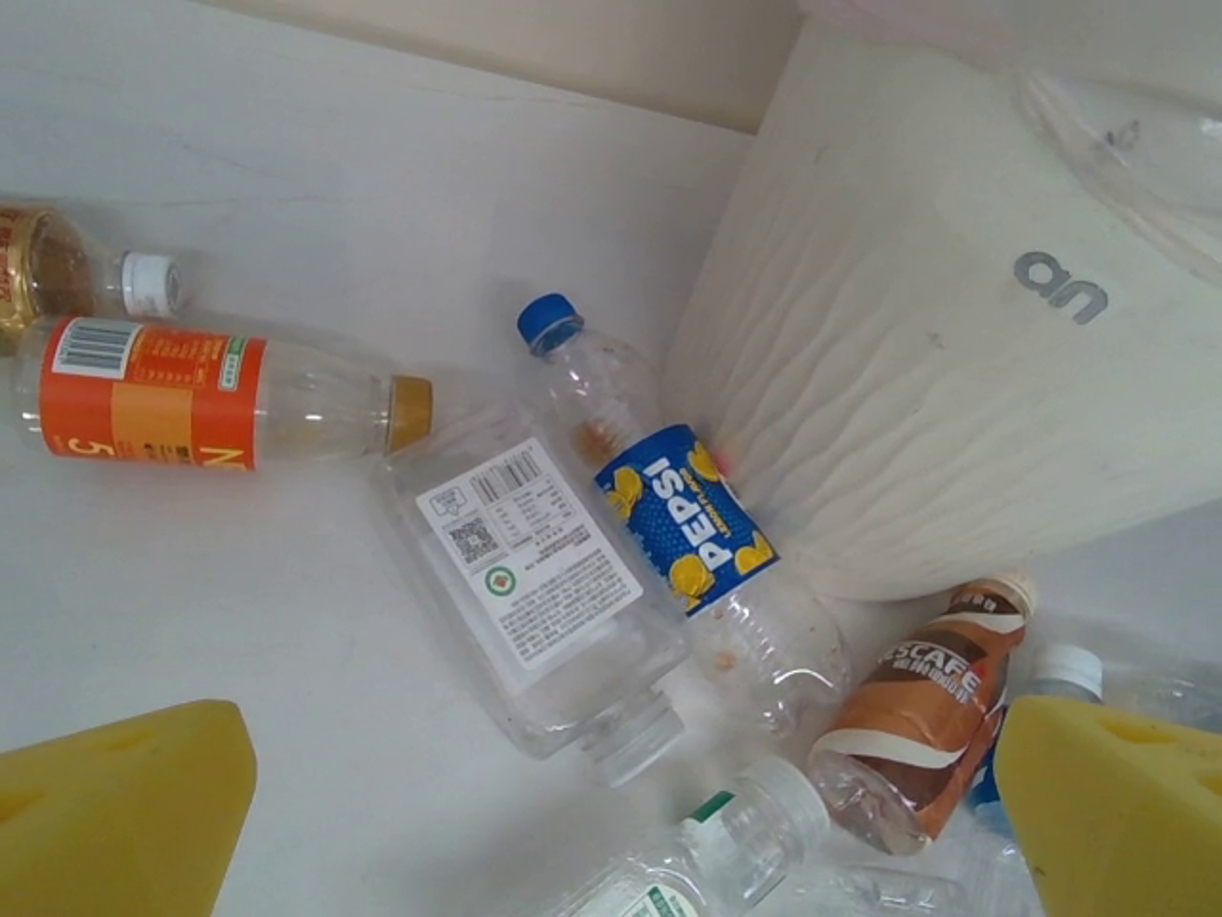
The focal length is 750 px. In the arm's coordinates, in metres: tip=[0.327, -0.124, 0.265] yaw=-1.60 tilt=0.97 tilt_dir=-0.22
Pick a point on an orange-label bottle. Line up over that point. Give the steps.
Orange-label bottle: at (128, 392)
Going straight down, the gripper lands at: (465, 822)
Gap right in the picture ≈ -0.146 m
Gap up in the picture ≈ 0.147 m
Picture right, in the arm's axes = (cos(yaw), sin(yaw)) = (cos(-1.60), sin(-1.60)) = (-0.029, -1.000)
Picture up, in the arm's axes = (-sin(yaw), cos(yaw)) = (1.000, -0.029)
Move = gap right · picture right + gap up · picture up = -0.146 · (-0.029, -1.000) + 0.147 · (1.000, -0.029) = (0.151, 0.142) m
Target = tip + move = (0.327, -0.124) + (0.151, 0.142) = (0.478, 0.018) m
Distance to move = √(0.151² + 0.142²) = 0.207 m
Already lined up (within 0.02 m)? 0.207 ≥ 0.02, so no
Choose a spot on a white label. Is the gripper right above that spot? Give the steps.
White label: at (520, 535)
Going straight down, the gripper lands at: (465, 822)
Gap right in the picture ≈ 0.010 m
Gap up in the picture ≈ 0.106 m
Picture right, in the arm's axes = (cos(yaw), sin(yaw)) = (cos(-1.60), sin(-1.60)) = (-0.029, -1.000)
Picture up, in the arm's axes = (-sin(yaw), cos(yaw)) = (1.000, -0.029)
Move = gap right · picture right + gap up · picture up = 0.010 · (-0.029, -1.000) + 0.106 · (1.000, -0.029) = (0.106, -0.013) m
Target = tip + move = (0.327, -0.124) + (0.106, -0.013) = (0.433, -0.137) m
Distance to move = √(0.106² + (-0.013)²) = 0.107 m
Lined up (within 0.02 m)? 0.107 ≥ 0.02, so no
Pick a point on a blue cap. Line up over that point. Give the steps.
Blue cap: at (548, 310)
Going straight down, the gripper lands at: (465, 822)
Gap right in the picture ≈ 0.018 m
Gap up in the picture ≈ 0.227 m
Picture right, in the arm's axes = (cos(yaw), sin(yaw)) = (cos(-1.60), sin(-1.60)) = (-0.029, -1.000)
Picture up, in the arm's axes = (-sin(yaw), cos(yaw)) = (1.000, -0.029)
Move = gap right · picture right + gap up · picture up = 0.018 · (-0.029, -1.000) + 0.227 · (1.000, -0.029) = (0.226, -0.025) m
Target = tip + move = (0.327, -0.124) + (0.226, -0.025) = (0.553, -0.149) m
Distance to move = √(0.226² + (-0.025)²) = 0.227 m
Already lined up (within 0.02 m)? 0.227 ≥ 0.02, so no
